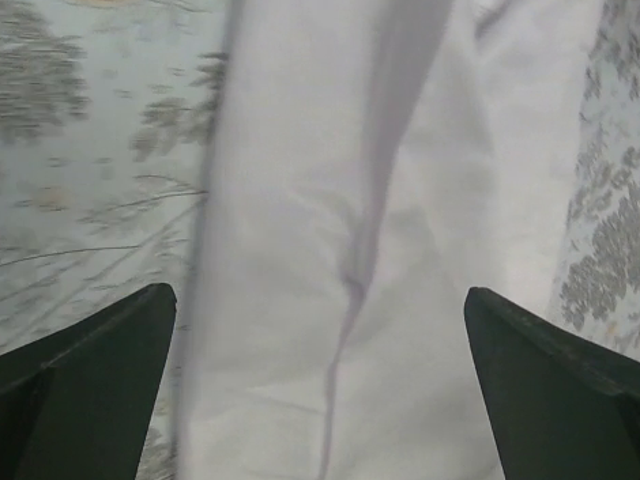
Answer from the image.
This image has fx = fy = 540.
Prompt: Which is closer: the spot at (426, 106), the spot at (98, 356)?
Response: the spot at (98, 356)

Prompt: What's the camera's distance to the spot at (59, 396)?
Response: roughly 0.086 metres

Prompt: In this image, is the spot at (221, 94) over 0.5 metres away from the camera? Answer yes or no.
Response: no

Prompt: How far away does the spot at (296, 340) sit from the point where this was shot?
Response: roughly 0.289 metres

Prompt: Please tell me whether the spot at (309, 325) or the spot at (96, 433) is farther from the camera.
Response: the spot at (309, 325)

